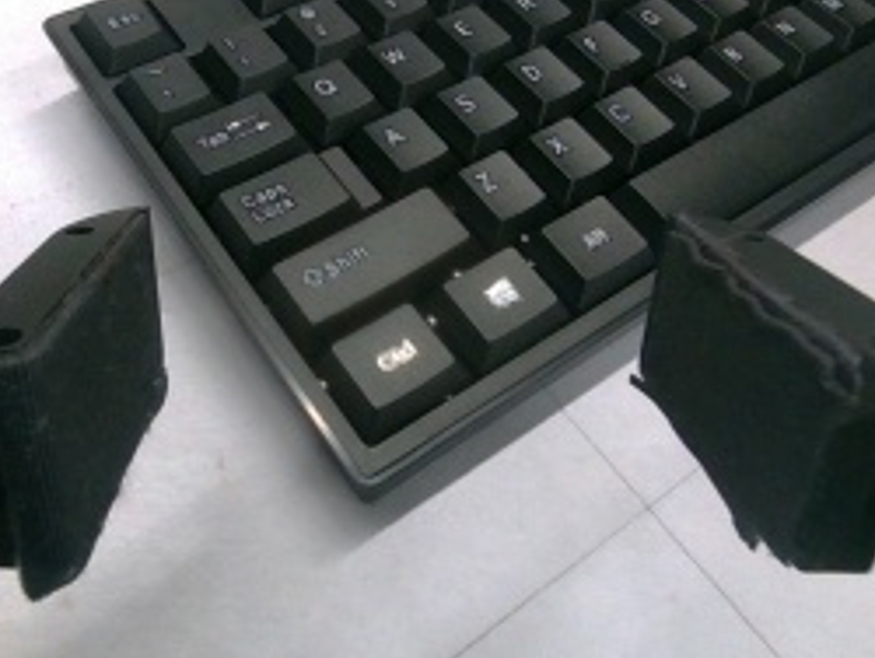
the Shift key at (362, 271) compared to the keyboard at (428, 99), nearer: the Shift key
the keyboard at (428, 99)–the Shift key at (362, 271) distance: 5 cm
